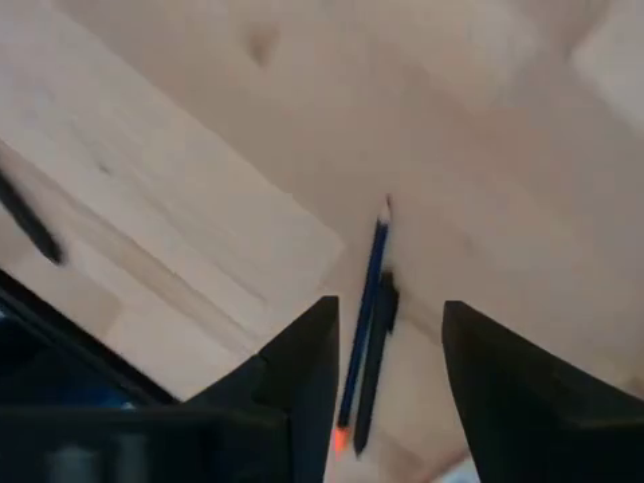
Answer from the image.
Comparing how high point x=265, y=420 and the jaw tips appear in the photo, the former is lower.
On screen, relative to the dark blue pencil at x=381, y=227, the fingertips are lower.
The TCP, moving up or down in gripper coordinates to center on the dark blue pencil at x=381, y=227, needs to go 2.5 cm down.
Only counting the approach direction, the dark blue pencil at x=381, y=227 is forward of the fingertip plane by 13.7 cm.
